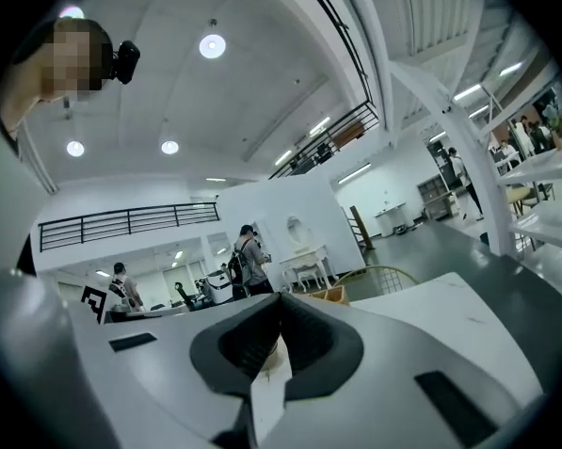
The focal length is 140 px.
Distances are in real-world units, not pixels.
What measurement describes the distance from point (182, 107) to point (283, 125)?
14.877ft

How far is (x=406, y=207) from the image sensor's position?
3.602 m

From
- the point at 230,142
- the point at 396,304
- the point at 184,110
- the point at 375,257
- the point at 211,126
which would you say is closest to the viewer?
the point at 396,304

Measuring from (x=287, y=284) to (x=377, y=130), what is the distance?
15.364 feet

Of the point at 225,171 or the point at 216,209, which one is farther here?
the point at 225,171

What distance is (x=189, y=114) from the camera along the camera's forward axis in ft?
12.310

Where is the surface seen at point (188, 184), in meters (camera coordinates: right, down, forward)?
(-4.119, -1.811, 5.599)

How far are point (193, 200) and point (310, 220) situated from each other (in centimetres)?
571.9

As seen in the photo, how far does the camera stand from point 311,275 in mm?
2660

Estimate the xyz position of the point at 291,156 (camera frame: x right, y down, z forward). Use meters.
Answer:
(0.618, -4.104, 8.099)

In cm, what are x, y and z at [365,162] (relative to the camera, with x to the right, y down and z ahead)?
(297.8, -219.9, 433.3)

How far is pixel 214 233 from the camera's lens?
4.963 meters

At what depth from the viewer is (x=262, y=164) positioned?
8675mm

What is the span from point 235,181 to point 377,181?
6.574 meters

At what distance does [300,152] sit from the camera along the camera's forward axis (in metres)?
4.856

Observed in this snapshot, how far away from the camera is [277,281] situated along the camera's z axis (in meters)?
3.327

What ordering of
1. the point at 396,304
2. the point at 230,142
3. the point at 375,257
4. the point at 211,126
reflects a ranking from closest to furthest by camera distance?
the point at 396,304
the point at 375,257
the point at 211,126
the point at 230,142

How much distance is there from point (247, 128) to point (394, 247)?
6.997 metres

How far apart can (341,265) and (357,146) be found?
339.0 centimetres

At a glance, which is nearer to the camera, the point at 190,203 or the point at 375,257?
the point at 375,257

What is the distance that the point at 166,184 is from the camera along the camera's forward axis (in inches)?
185.48

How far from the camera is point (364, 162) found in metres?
4.337

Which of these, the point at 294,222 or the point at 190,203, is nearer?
the point at 294,222
